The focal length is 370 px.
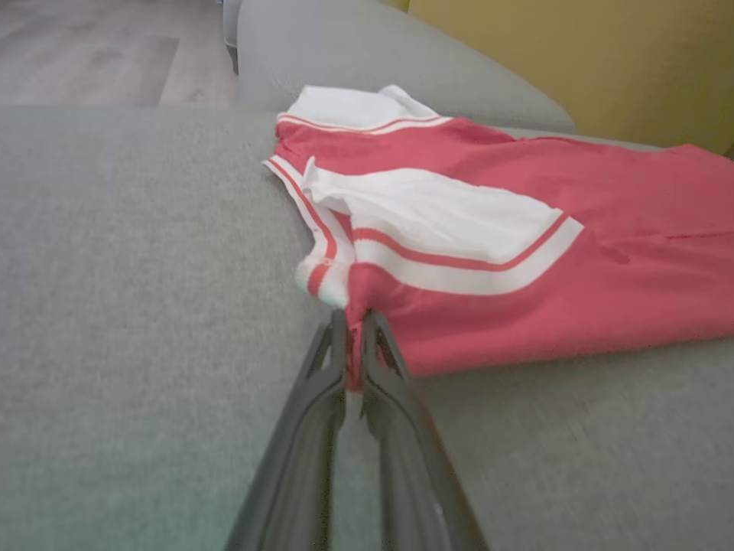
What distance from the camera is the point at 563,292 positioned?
175 millimetres

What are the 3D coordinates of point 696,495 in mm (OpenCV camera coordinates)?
(123, 82, 133)

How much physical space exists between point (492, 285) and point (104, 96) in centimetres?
149.2

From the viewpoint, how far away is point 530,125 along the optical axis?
0.620m

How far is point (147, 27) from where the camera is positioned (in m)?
1.910

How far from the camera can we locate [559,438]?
136 millimetres

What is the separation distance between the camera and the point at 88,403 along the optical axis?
111 millimetres

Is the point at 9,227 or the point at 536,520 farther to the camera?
the point at 9,227

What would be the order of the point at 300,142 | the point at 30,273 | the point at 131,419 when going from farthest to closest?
the point at 300,142, the point at 30,273, the point at 131,419

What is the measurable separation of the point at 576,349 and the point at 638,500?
57 millimetres

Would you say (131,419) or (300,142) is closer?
(131,419)

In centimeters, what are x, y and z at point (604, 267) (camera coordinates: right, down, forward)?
(12.2, -0.4, 19.4)

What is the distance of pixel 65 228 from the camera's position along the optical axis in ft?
0.535

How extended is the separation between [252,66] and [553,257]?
0.676 meters

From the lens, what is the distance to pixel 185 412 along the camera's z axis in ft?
0.378

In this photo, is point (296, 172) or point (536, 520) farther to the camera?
point (296, 172)

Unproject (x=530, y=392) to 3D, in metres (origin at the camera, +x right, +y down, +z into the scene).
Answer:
(0.064, 0.046, 0.147)

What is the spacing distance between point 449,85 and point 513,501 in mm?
614

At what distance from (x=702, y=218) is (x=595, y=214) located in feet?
0.311

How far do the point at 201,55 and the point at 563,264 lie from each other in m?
2.006

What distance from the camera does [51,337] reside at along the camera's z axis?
12.4cm

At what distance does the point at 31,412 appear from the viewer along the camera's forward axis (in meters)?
0.106

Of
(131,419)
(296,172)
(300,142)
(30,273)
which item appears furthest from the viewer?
(300,142)
